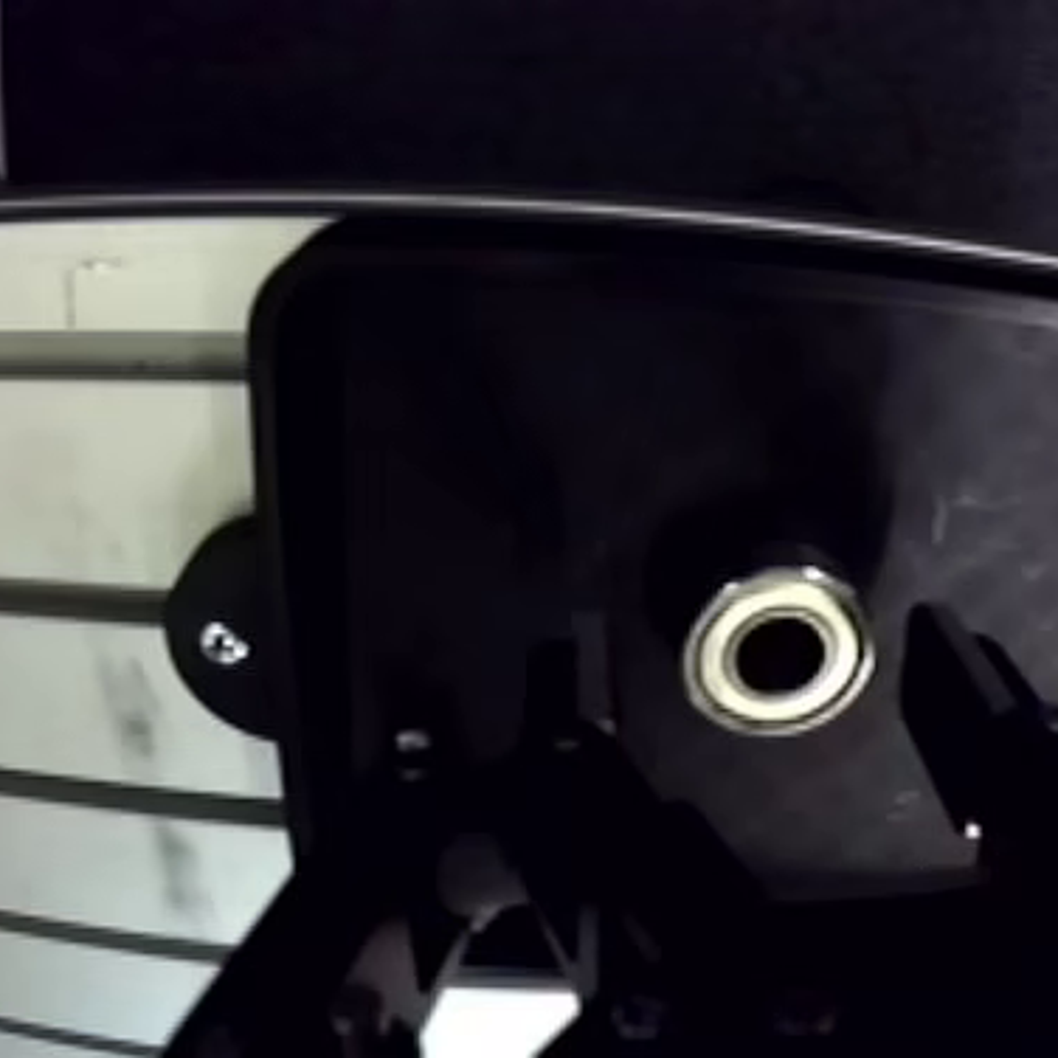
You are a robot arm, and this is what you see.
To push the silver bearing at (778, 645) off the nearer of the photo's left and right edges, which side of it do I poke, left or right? left
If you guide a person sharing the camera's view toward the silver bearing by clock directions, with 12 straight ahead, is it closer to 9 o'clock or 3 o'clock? 3 o'clock
